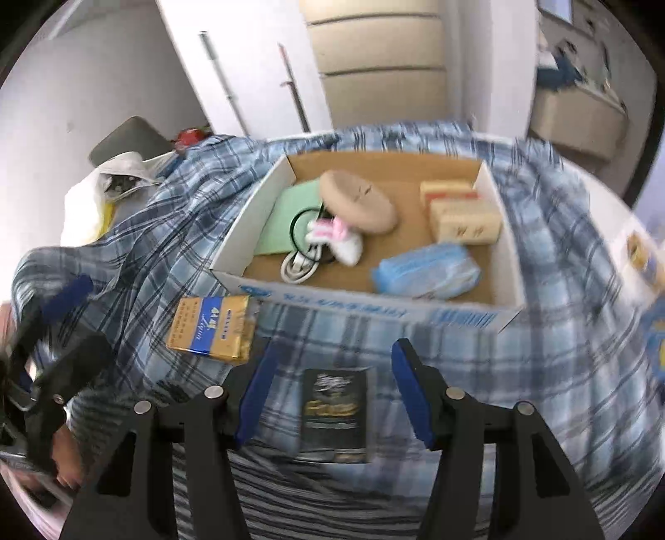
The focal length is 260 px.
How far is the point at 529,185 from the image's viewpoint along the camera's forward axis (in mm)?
221

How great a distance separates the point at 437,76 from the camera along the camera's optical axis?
0.726 metres

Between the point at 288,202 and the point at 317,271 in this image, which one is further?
the point at 288,202

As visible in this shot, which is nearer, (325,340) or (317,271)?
(325,340)

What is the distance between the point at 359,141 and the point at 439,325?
0.282m

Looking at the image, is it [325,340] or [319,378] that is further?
[325,340]

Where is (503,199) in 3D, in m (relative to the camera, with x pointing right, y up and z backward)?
(0.202, 0.092, -0.240)

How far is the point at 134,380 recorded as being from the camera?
0.648 feet

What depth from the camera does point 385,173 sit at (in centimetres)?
27.7

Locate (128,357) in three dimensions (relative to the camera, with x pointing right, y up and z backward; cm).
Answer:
(-23.2, -9.1, -21.2)

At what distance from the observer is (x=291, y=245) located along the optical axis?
0.770 ft

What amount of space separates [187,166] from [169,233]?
0.161m

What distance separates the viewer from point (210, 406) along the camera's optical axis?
0.066 m

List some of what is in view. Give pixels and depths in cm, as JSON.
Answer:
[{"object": "blue soft pack", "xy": [428, 270], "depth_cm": 18.0}, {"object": "blue plaid blanket", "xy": [540, 332], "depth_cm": 15.6}, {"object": "dark packet", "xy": [335, 411], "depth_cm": 14.3}, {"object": "tan round cushion", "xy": [358, 200], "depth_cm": 21.4}, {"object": "open cardboard box", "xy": [258, 216], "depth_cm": 25.8}]

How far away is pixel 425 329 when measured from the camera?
18.3 cm

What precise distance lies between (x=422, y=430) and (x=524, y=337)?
156 mm

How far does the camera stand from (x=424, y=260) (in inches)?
7.31

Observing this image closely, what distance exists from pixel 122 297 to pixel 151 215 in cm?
13.9
